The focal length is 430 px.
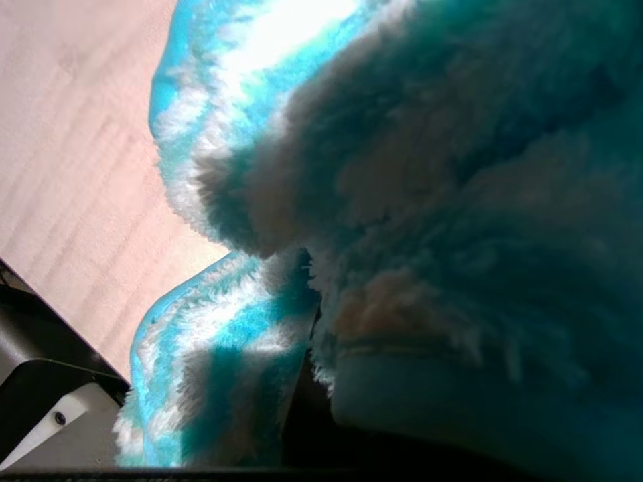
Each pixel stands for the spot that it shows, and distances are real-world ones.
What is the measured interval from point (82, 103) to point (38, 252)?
0.06 metres

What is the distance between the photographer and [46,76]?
163 millimetres

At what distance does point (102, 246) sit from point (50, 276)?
24 mm

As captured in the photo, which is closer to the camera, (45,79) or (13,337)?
(45,79)

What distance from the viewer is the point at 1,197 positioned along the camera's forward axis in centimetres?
17.3

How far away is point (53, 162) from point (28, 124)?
1.7 centimetres

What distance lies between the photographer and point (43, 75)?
164mm

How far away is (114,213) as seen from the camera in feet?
0.53

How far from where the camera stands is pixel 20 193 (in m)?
0.17

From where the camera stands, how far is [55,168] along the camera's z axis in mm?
166

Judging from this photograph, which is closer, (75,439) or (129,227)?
(129,227)

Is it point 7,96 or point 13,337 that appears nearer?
point 7,96

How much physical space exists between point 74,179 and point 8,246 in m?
0.04

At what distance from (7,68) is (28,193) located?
0.05 meters

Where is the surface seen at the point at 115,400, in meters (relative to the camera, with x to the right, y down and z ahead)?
(-0.138, 0.108, 0.302)

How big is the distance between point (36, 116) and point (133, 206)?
0.164 ft

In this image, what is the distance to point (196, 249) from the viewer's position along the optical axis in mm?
156

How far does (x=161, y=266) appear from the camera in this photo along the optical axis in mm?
160

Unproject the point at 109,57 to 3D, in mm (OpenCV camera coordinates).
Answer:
(-74, -64, 157)

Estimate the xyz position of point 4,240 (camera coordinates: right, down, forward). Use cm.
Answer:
(-12.0, 0.0, 17.4)

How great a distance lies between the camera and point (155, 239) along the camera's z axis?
0.16 meters
